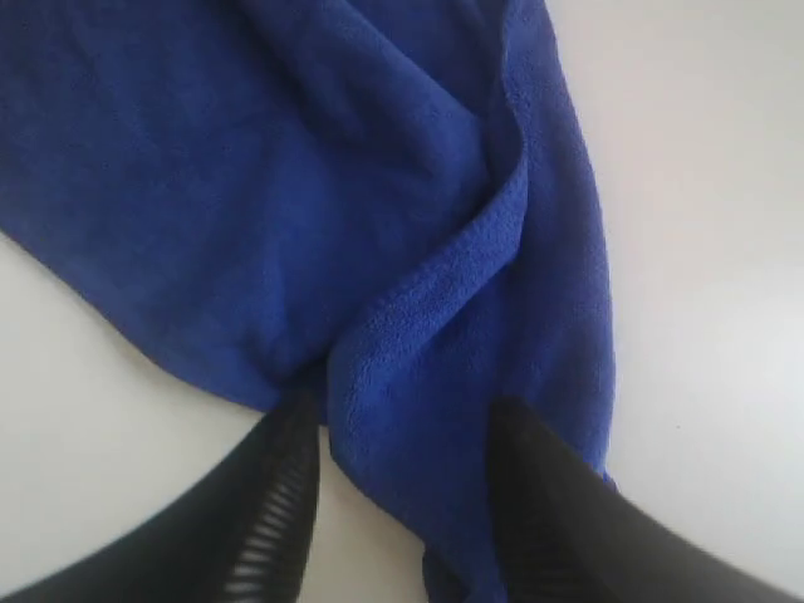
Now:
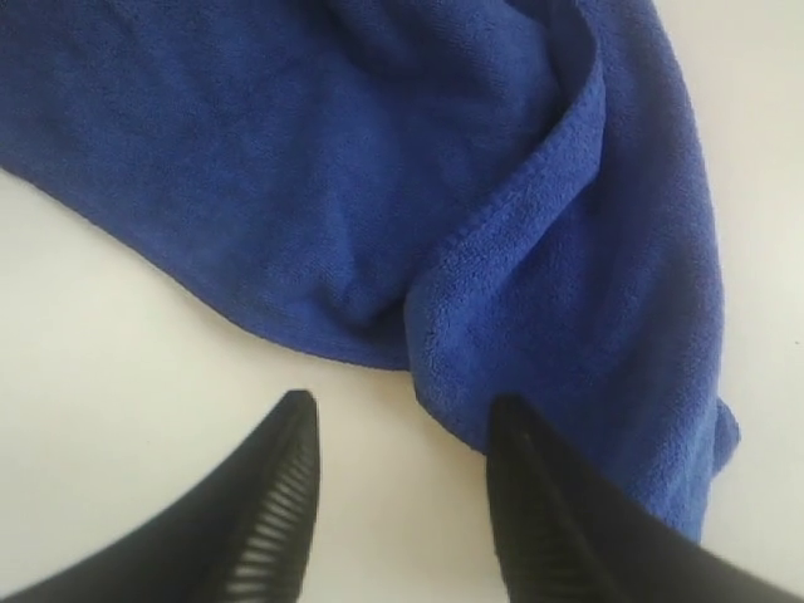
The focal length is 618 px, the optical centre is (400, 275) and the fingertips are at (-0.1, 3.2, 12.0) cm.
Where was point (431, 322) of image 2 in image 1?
[353, 378]
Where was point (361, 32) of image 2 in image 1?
[317, 101]
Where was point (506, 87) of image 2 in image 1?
[443, 169]
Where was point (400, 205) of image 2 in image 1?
[334, 263]
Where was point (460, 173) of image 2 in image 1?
[394, 241]
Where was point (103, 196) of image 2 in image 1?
[39, 224]
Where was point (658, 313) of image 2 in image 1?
[558, 386]
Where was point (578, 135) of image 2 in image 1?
[502, 219]
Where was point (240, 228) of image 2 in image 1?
[176, 268]
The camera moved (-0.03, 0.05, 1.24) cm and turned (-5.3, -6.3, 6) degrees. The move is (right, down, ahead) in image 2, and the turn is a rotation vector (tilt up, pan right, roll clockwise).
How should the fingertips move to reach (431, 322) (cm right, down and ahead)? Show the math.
In image 1: (353, 378)
Lens distortion: small
Without the rotation = (353, 378) rotated by (5.3, 6.3, -6) degrees = (429, 321)
Parallax in x = 429 - 431 = -2 px, too small to triangulate
Depth by eye ~ 20.9 cm
Right of the camera = (x - centre x) * depth / focal length = (431 - 400) * 20.9 / 618 = 1.0 cm
Down from the camera = (y - centre y) * depth / focal length = (322 - 275) * 20.9 / 618 = 1.6 cm
From the fingertips = (right, down, depth) - fingertips = (1.0, 1.6, 20.9) - (-0.1, 3.2, 12.0) = (1.1, -1.6, 8.9) cm
Between the fingers? no
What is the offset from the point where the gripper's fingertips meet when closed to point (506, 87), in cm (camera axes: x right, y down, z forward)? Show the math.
In image 1: (443, 169)
Lens distortion: small, but there's too little parallax to triangulate reliably
Depth by eye ~ 23.1 cm
Right of the camera = (x - centre x) * depth / focal length = (506 - 400) * 23.1 / 618 = 4.0 cm
Down from the camera = (y - centre y) * depth / focal length = (87 - 275) * 23.1 / 618 = -7.0 cm
From the fingertips = (right, down, depth) - fingertips = (4.0, -7.0, 23.1) - (-0.1, 3.2, 12.0) = (4.1, -10.2, 11.1) cm
Between the fingers? no
